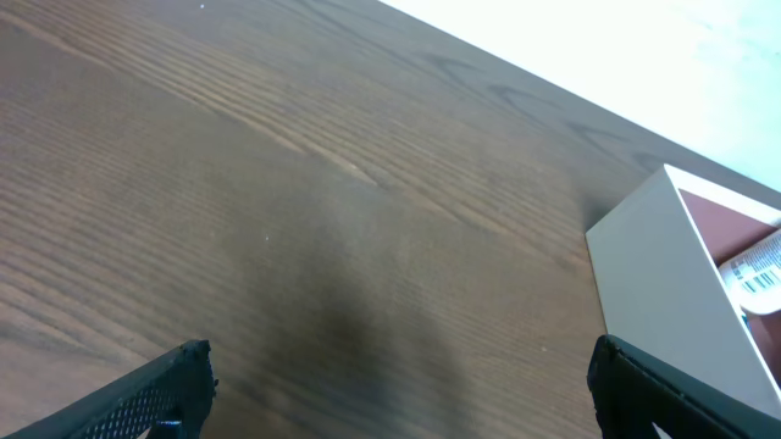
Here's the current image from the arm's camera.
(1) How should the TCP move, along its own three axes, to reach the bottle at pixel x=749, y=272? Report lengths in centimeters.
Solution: Right 28.9 centimeters / down 10.5 centimeters / forward 19.7 centimeters
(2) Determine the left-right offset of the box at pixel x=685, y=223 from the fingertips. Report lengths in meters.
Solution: Right 0.192 meters
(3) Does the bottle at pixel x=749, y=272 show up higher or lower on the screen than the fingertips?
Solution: Higher
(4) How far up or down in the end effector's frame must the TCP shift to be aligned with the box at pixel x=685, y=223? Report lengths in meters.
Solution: Down 0.043 meters
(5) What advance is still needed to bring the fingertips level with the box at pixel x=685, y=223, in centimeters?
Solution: 16.1 centimeters
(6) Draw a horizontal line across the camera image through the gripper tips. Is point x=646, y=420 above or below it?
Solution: Below
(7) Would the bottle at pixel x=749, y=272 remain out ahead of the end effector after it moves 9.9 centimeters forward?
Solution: Yes
